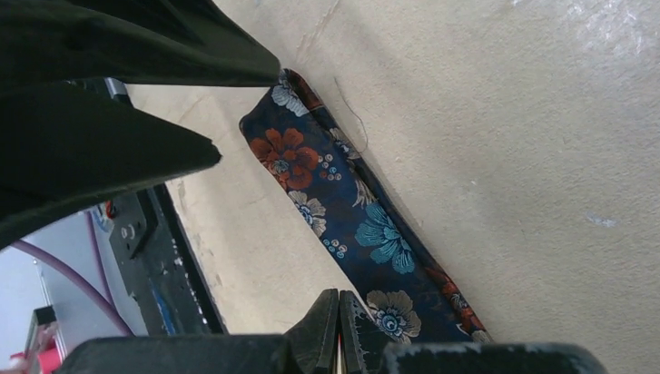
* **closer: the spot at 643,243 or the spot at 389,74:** The spot at 643,243
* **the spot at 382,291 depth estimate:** 5.9 in
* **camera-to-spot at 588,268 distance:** 4.5 in
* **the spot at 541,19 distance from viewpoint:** 4.6 in
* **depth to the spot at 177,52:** 4.4 in
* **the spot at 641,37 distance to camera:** 3.9 in
